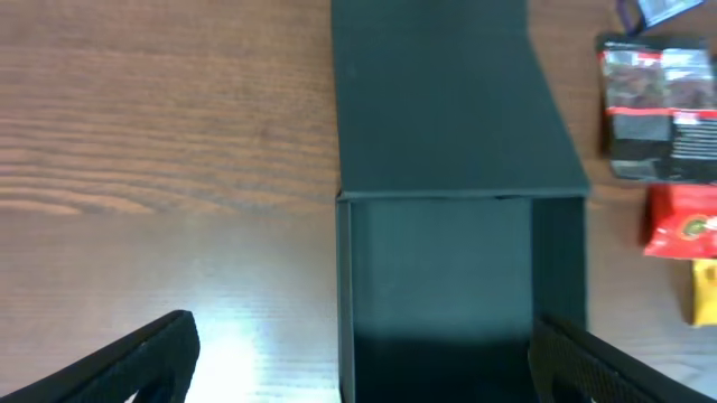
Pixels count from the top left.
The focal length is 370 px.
Along the viewing direction, how far away is the red packet, in millimeters? Leave out the unit. 356
Does the end effector need a leftward or rightward shift to align with the red packet? right
